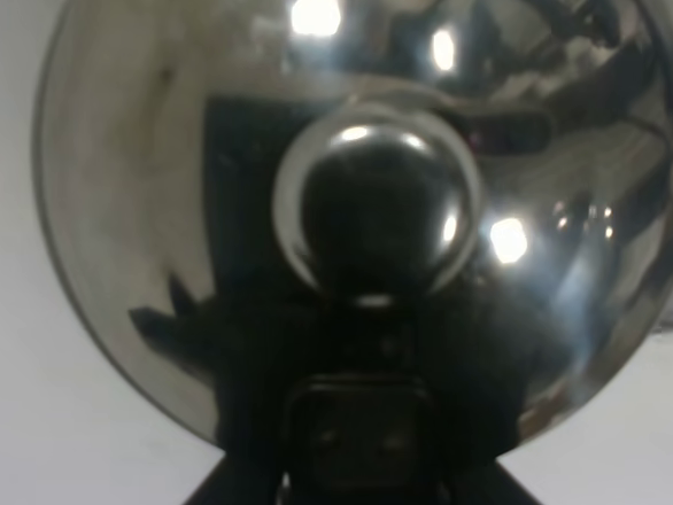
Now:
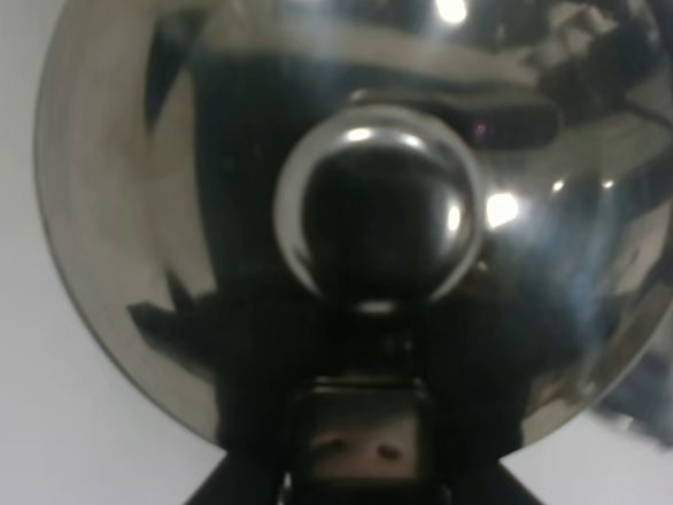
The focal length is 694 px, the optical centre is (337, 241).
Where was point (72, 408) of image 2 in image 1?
[2, 339]
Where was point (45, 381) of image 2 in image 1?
out of view
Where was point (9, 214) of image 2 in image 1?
out of view
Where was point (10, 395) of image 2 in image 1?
out of view
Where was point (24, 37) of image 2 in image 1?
out of view
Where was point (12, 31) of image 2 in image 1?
out of view
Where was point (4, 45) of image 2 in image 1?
out of view
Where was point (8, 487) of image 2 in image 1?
out of view
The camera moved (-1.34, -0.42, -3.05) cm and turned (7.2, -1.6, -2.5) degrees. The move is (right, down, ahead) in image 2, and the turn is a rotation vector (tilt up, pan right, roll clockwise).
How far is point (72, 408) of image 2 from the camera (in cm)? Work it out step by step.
Same point in image 1: (2, 339)
Lens distortion: small
With the camera's turn undone = (2, 339) rotated by (-7.2, 1.6, 2.5) degrees = (12, 413)
Shift in x = 12 - 72 = -60 px
Pixels from centre = 12 - 337 = -325 px
Depth = (focal length × move right - pixels from centre × move ahead) / shift = (694 × (-1.34) - (-325) × (-3.05)) / (-60) = (-929.96 - 991.25) / (-60) = -1921.21 / (-60) = 32.0 cm
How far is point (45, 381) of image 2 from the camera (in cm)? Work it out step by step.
Same point in image 1: out of view, so can't triangulate
Depth by eye ≈ 31.2 cm
